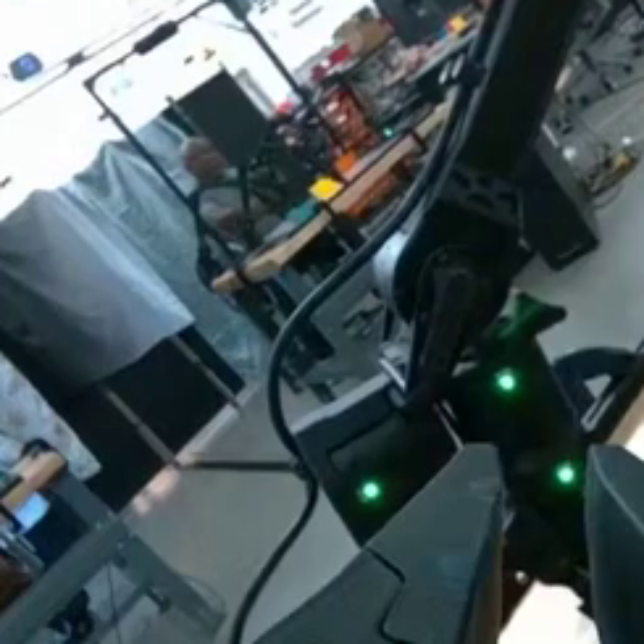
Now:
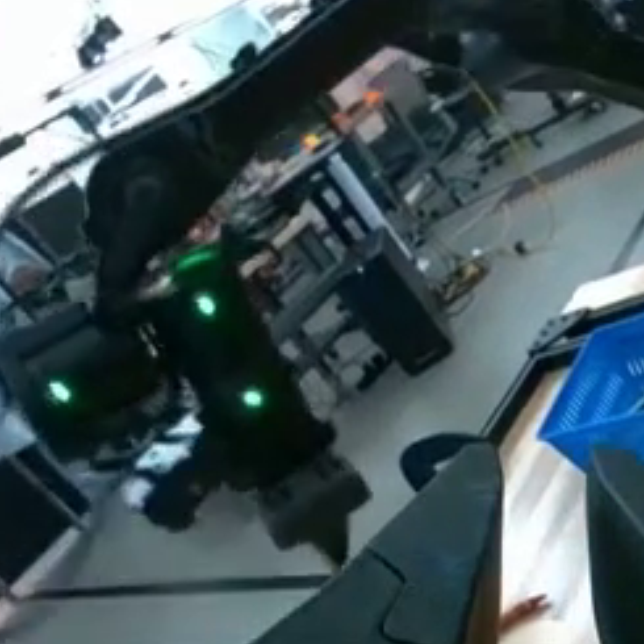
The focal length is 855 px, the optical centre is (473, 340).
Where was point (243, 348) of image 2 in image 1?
moved
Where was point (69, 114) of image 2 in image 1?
[220, 0]
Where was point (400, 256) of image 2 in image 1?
[547, 144]
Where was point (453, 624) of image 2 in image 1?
on the gripper
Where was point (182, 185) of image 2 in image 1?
moved
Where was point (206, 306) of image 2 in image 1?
moved
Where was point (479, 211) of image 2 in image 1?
[632, 97]
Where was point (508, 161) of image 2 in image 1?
out of view
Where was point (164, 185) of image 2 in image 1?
moved
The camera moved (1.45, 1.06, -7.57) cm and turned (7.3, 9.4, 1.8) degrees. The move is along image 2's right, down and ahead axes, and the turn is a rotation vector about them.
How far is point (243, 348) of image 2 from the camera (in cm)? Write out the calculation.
Same point in image 1: it moved, so can't triangulate
Estimated depth ≈ 45.7 cm
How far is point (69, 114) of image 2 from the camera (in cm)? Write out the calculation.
Same point in image 1: (220, 0)
Lens distortion: small
Without the rotation = (220, 0) rotated by (-7.3, -9.4, -1.8) degrees = (63, 114)
Parallax in x = 63 - 69 = -6 px, too small to triangulate
Estimated depth ≈ 483.2 cm
